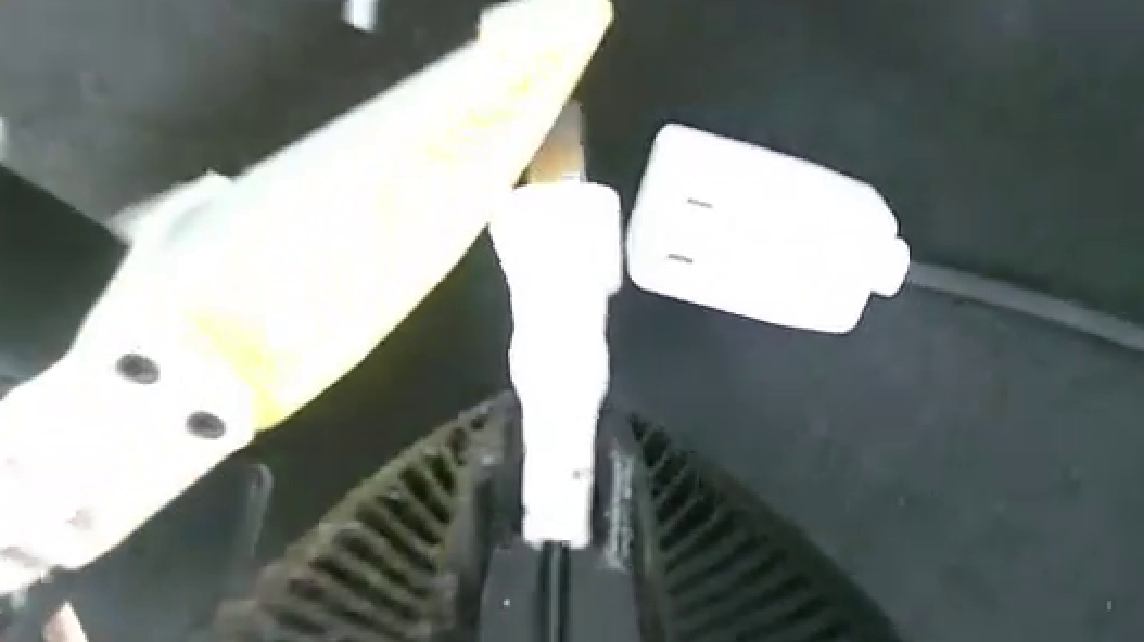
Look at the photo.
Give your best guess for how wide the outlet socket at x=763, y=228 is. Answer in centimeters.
~3.3 cm
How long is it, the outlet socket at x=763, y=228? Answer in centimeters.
~5.6 cm
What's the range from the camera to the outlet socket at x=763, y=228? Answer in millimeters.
~190 mm
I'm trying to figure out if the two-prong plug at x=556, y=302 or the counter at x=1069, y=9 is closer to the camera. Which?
the two-prong plug
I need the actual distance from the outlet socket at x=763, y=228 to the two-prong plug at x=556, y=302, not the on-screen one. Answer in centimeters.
~7.4 cm
